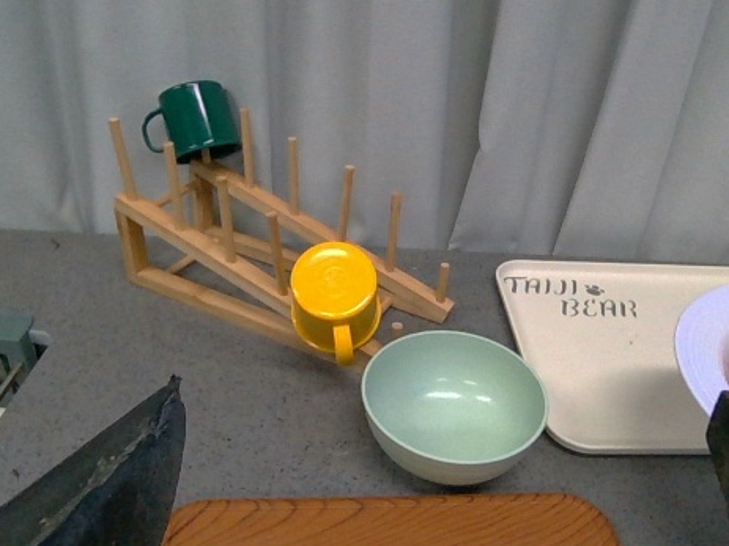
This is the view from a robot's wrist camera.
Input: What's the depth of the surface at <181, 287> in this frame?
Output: Roughly 63.8 cm
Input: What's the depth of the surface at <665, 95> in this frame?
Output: Roughly 63.4 cm
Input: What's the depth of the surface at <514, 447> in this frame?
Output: Roughly 45.0 cm
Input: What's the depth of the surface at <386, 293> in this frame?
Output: Roughly 64.0 cm
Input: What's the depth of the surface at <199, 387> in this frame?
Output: Roughly 53.0 cm
